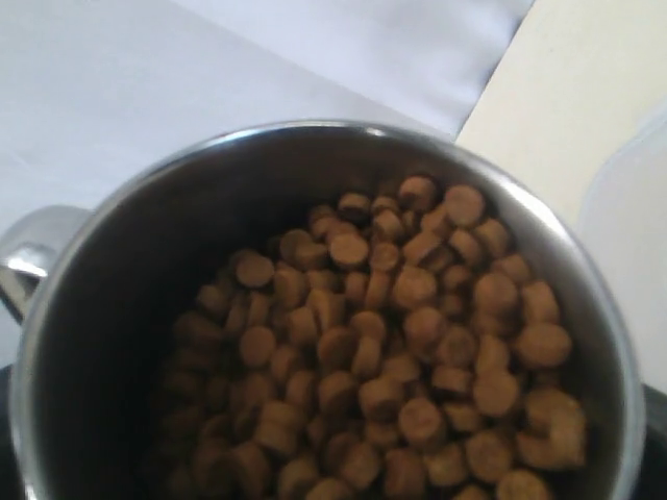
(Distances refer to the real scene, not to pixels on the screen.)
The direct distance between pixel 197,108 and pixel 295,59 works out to 3in.
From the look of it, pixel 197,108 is 14in from the camera.
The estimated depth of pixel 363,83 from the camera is 15in.
